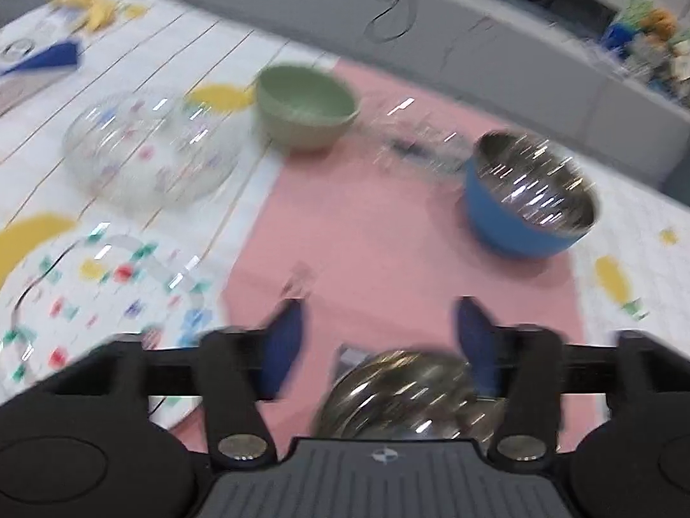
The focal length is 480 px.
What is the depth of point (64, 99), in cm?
36.2
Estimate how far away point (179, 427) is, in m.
0.215
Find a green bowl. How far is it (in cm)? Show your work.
Position in the image: (305, 124)
Edge pixels: (255, 92), (351, 125)
Apparent size = √((351 − 255)² + (125 − 92)²) = 102 px
Actual size ≈ 8.3 cm
Depth = focal length × actual size ÷ apparent size = 480 × 8.3 ÷ 102 = 39.1 cm
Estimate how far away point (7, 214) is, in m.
0.259
